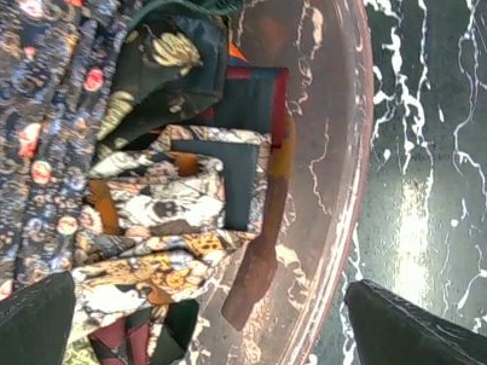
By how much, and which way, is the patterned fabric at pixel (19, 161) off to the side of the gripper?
Left: 10.3 cm.
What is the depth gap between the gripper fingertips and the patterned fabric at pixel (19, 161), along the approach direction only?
About 10.3 cm.
